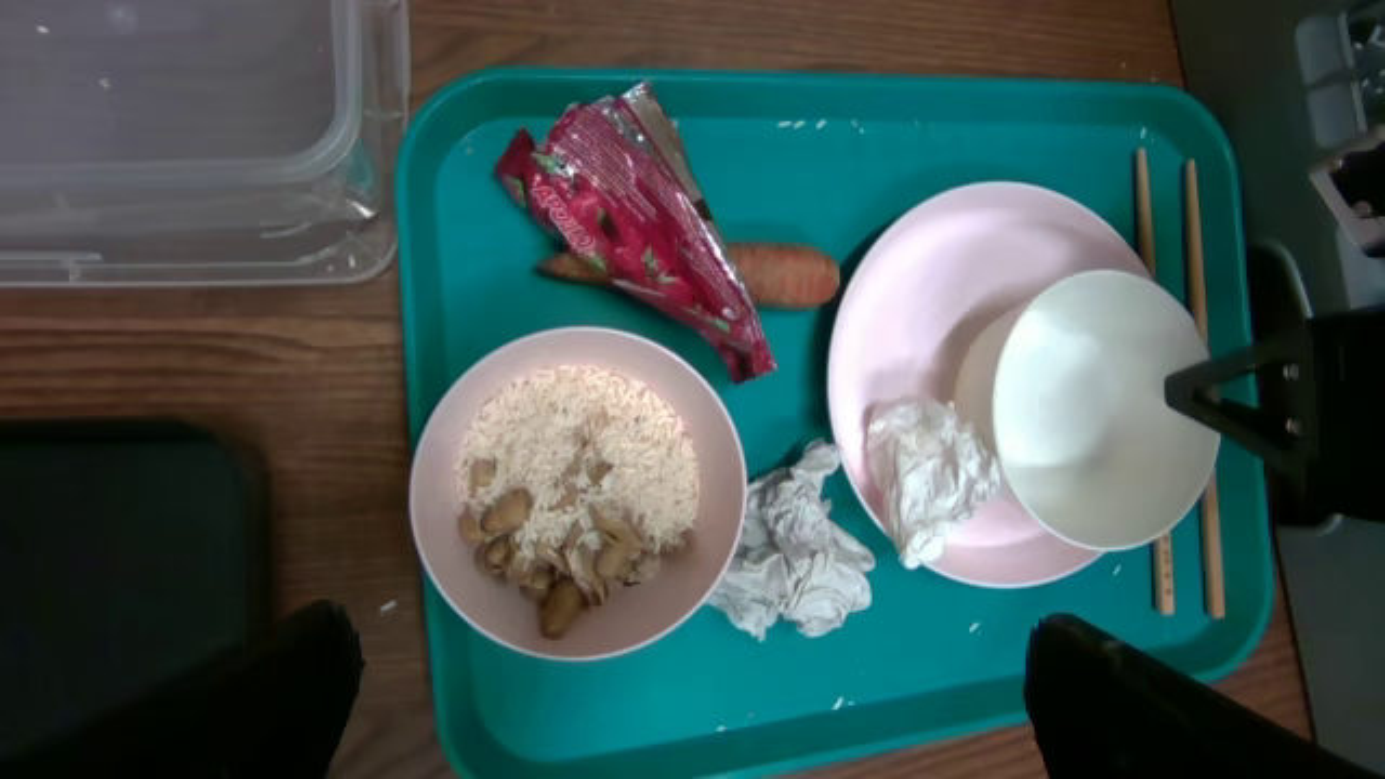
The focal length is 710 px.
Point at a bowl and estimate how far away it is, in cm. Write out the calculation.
Location: (645, 609)
Edges: (410, 493), (745, 493)
Span in the image = 745 - 410 = 335 px
Real span: about 12.0 cm
Depth = focal length * real span / span in the image = 710 * 12.0 / 335 = 25.4 cm
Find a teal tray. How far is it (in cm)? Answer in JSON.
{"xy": [719, 704], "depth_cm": 30.9}
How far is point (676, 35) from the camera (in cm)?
31.3
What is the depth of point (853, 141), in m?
0.328
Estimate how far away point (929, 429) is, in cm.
29.5
